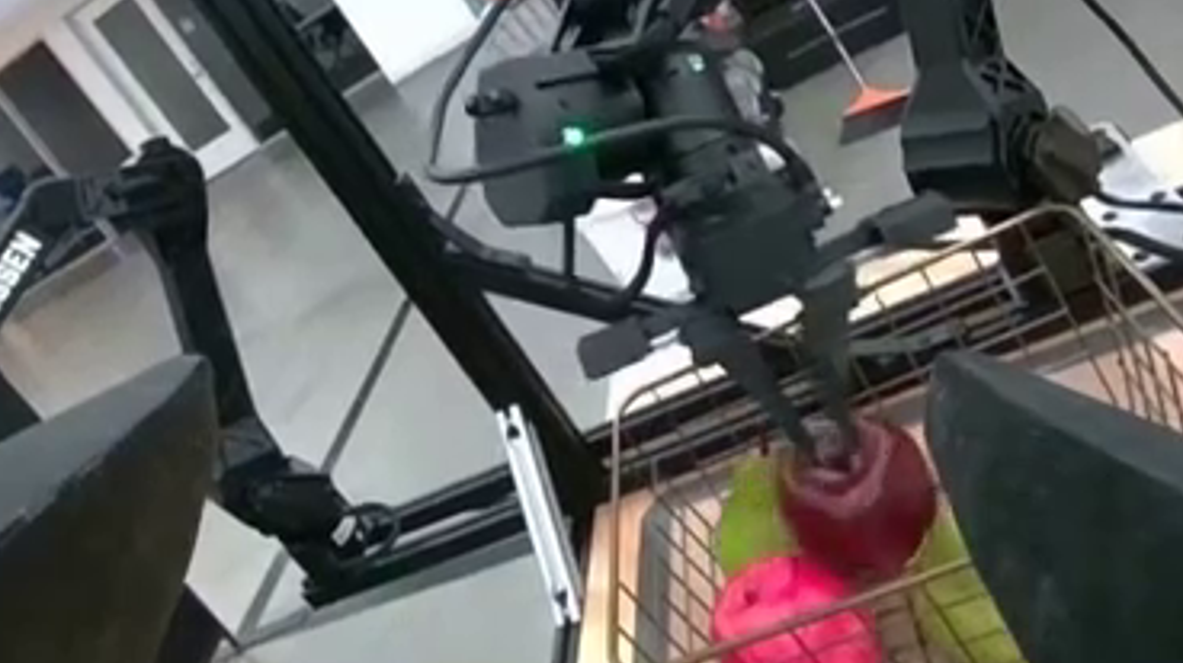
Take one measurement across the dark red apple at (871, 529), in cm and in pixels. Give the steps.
Physical span ≈ 6.0 cm
Opposite edges: (845, 461), (890, 578)
Span in the image = sqrt((890 - 845)^2 + (578 - 461)^2) = 125 px
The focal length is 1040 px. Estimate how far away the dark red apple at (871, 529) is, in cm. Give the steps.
Depth = focal length * physical span / span in the image = 1040 * 6.0 / 125 = 49.9 cm
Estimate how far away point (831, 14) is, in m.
3.409
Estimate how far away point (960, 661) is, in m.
0.479
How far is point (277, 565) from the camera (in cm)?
280.8
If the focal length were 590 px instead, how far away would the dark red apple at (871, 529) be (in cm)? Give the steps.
Depth = focal length * physical span / span in the image = 590 * 6.0 / 125 = 28.3 cm
